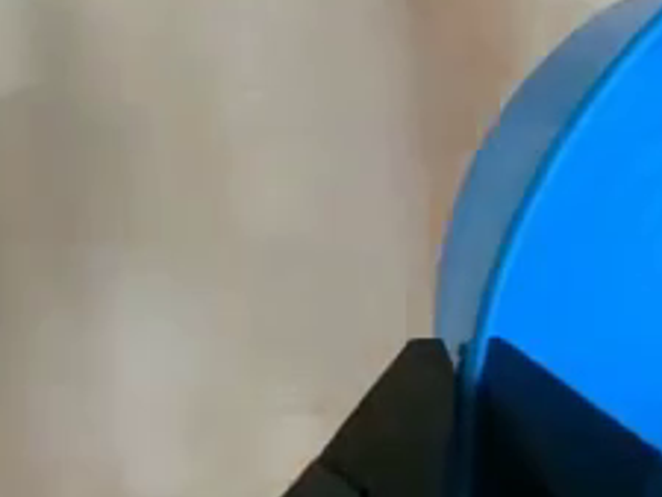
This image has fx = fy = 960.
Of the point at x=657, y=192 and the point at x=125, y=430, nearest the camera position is the point at x=657, y=192.
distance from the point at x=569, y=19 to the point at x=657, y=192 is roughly 0.11 metres
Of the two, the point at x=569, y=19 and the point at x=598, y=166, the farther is the point at x=569, y=19.
